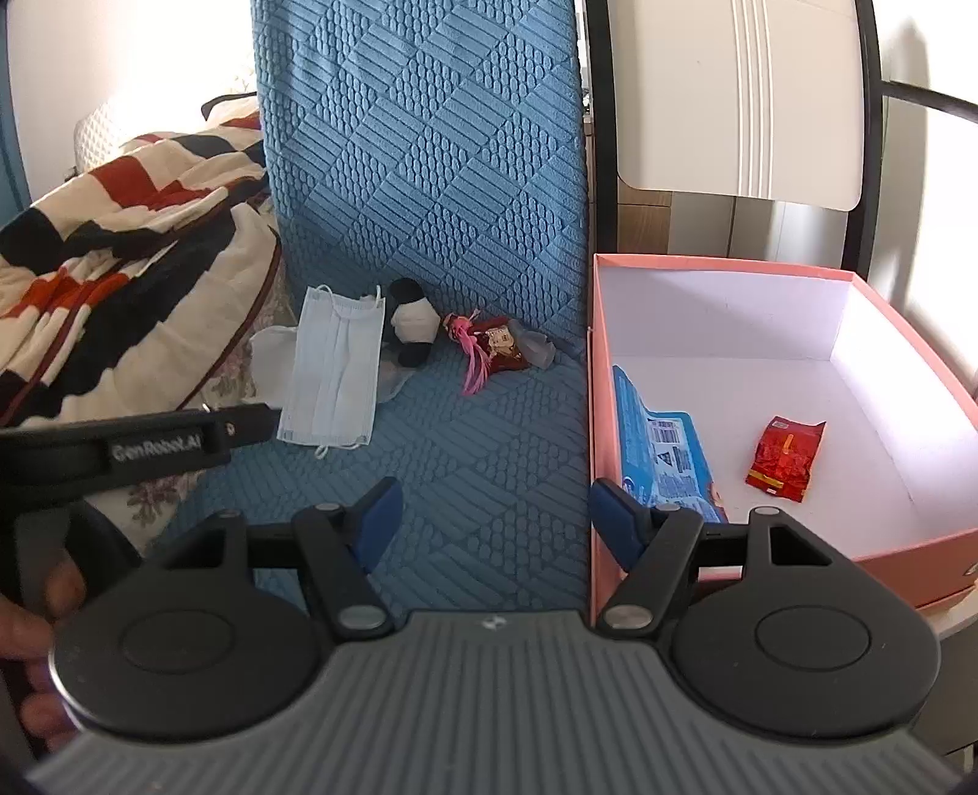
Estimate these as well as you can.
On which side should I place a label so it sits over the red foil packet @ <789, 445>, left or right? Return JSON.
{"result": "right"}
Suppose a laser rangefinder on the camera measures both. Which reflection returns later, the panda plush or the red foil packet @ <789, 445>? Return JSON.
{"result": "the panda plush"}
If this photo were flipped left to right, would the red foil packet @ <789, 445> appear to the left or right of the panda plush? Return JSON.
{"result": "left"}
